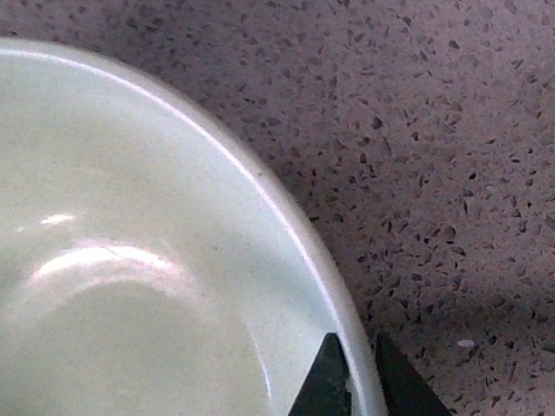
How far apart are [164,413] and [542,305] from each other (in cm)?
8.9

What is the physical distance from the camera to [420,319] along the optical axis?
5.01 inches

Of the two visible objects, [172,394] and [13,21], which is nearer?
[172,394]

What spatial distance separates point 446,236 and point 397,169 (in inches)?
0.75

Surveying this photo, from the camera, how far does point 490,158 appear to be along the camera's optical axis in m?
0.128

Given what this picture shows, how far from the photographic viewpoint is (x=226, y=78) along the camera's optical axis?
0.464ft

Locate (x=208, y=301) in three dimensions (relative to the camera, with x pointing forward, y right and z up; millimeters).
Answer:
(129, -16, -21)

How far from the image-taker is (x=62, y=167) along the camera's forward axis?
4.90 inches

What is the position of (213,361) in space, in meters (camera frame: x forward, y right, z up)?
(0.128, -0.014, -0.035)

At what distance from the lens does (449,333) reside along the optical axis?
0.413 ft

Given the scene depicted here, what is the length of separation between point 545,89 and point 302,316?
7.6 centimetres

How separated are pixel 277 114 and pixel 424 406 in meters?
0.082

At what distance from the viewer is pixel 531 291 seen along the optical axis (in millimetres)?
124

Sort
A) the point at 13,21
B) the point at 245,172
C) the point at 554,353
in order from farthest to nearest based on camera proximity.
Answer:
the point at 13,21
the point at 554,353
the point at 245,172

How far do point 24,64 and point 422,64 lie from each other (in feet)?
0.285

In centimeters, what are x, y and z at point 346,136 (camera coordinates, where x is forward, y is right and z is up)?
(13.5, 1.7, 1.7)

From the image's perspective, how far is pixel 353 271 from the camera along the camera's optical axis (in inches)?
5.15

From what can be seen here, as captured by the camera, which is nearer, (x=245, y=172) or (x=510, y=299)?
(x=245, y=172)

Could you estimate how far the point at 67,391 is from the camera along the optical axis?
5.26 inches

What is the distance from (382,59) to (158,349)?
0.086 metres

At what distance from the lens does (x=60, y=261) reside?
13.6 centimetres

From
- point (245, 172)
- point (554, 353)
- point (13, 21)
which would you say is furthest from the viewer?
point (13, 21)
